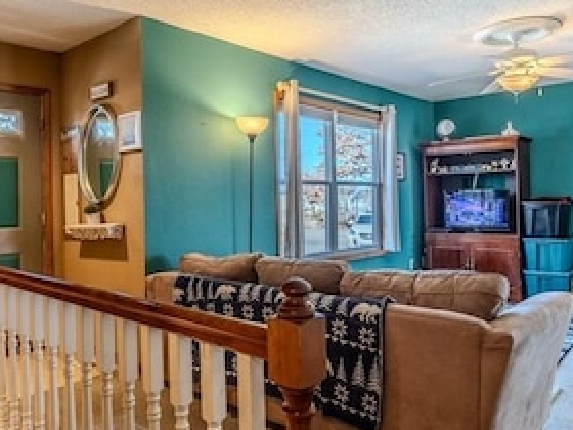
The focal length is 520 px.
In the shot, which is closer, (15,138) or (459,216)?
(15,138)

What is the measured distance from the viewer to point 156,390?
1318 mm

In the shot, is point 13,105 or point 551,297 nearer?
point 551,297

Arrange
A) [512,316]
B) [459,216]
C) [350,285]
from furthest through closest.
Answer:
[459,216], [350,285], [512,316]

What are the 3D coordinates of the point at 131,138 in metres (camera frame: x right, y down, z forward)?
(-1.06, -0.53, 3.46)

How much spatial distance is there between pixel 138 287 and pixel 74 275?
828mm

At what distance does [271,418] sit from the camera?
269 centimetres

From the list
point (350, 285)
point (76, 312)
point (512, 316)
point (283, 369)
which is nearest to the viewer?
point (283, 369)

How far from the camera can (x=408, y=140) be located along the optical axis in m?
6.37

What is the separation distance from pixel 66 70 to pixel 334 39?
2.15 metres

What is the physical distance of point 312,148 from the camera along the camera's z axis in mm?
5036

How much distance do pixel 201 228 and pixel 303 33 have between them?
1.63 m

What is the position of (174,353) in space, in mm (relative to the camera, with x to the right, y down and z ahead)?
(-270, 325, 1243)

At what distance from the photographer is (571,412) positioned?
2941mm

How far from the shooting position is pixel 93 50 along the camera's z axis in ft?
12.4

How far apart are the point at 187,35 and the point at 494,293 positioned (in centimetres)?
273

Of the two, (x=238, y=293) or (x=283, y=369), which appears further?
(x=238, y=293)

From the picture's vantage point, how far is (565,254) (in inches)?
219

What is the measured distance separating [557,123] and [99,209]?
16.6 ft

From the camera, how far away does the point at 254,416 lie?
1.11 m

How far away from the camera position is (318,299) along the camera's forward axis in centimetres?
239

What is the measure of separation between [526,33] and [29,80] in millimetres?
3757

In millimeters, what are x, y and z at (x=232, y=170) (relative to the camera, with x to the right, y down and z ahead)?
(-439, -357, 4051)
